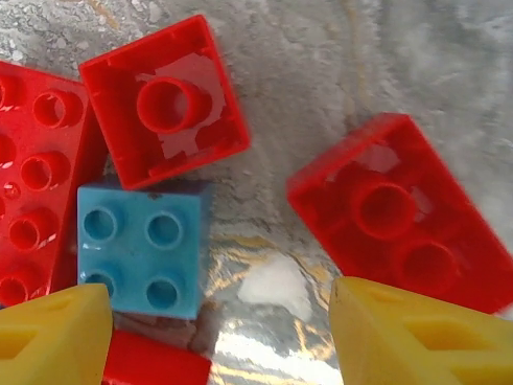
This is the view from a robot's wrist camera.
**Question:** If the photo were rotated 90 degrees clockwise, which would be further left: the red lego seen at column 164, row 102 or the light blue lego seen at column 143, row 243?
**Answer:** the light blue lego

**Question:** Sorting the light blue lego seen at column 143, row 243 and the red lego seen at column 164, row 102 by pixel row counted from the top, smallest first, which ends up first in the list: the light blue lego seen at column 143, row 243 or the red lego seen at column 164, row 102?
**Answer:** the red lego

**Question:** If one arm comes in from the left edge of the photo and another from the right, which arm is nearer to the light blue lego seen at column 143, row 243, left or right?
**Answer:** left

